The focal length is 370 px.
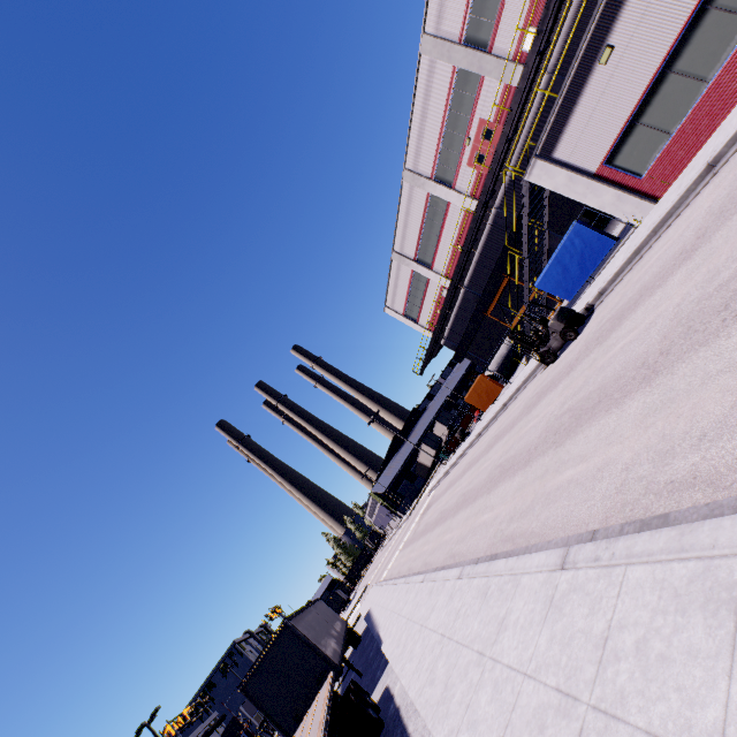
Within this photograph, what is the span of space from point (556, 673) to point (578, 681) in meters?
0.40

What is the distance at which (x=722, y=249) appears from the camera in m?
6.55

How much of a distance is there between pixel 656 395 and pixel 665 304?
310 cm

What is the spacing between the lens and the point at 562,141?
47.1 feet

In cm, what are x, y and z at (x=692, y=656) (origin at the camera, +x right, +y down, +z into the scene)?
(218, 194, 248)

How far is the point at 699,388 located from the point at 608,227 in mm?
22989

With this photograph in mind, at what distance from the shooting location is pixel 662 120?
12.4 meters

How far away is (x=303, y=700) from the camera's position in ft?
44.5

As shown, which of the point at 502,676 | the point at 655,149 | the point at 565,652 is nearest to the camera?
the point at 565,652

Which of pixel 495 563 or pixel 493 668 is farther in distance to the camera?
pixel 495 563

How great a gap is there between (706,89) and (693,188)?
379 cm

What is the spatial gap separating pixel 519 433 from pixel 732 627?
1219 cm

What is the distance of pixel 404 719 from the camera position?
330 inches

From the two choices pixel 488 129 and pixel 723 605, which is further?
pixel 488 129

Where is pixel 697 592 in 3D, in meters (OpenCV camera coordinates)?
(2.43, 1.66, 2.72)

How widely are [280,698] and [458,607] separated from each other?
10557 mm

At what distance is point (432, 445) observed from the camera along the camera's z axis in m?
61.8

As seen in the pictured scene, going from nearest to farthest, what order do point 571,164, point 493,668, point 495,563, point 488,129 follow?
1. point 493,668
2. point 495,563
3. point 571,164
4. point 488,129

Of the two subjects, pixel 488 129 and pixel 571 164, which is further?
pixel 488 129

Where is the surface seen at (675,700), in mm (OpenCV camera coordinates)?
(2010, 2176, 2414)

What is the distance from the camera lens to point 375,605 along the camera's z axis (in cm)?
2400

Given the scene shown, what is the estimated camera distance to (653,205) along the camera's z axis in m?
13.9

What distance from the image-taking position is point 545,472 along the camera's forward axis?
8.52 metres
